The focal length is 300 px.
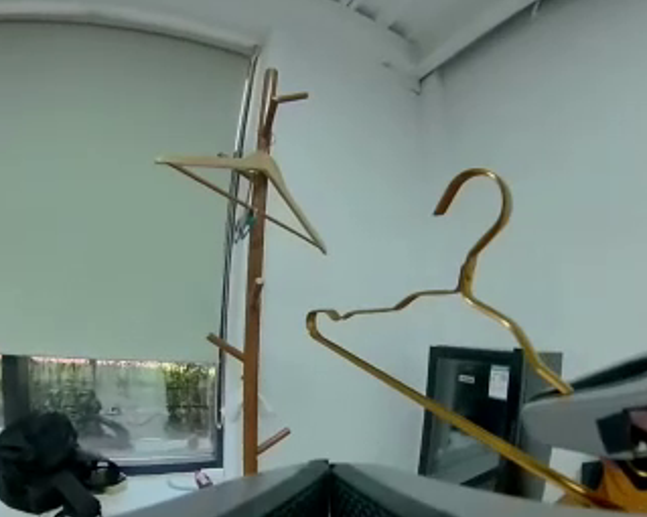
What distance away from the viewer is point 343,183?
1453 millimetres

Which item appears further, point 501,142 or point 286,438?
point 501,142

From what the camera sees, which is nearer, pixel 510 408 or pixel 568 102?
pixel 510 408

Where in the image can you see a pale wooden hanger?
(256, 169)

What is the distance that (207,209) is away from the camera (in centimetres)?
130.6

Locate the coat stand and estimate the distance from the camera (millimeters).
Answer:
(256, 303), 592 millimeters

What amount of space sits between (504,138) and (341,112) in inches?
32.26

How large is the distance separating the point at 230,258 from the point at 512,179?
1.352m

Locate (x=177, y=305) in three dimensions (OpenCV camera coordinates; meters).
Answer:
(-0.601, 0.179, 1.172)

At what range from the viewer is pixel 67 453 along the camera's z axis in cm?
74.1

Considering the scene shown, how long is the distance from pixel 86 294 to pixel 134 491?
81.4 centimetres

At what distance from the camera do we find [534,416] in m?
0.145

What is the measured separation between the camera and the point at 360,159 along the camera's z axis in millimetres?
1530

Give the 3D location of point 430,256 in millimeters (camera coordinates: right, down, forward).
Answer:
(597, -21, 1663)

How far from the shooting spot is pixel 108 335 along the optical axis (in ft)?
3.343

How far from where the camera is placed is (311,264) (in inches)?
50.99

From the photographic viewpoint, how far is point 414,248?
5.277 feet

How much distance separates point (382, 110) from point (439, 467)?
1779 millimetres

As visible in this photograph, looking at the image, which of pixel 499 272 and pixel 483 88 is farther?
pixel 483 88
